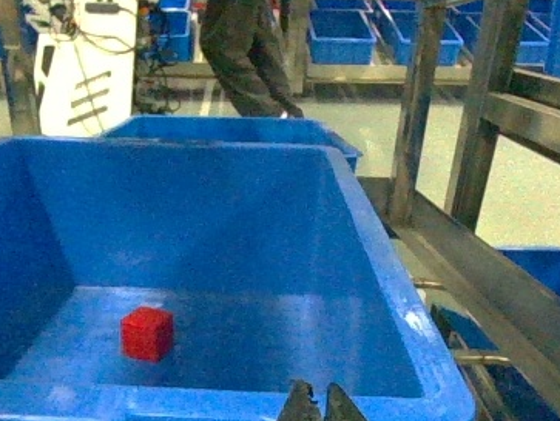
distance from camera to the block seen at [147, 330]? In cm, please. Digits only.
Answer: 53
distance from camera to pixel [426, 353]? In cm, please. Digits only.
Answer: 24
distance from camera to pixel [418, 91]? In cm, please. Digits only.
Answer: 102
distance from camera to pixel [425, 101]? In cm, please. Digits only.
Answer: 103
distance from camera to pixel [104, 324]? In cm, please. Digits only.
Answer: 61
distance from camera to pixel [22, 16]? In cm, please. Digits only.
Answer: 97
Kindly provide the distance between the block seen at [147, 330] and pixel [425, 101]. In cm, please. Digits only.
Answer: 67
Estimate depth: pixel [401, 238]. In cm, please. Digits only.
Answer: 104
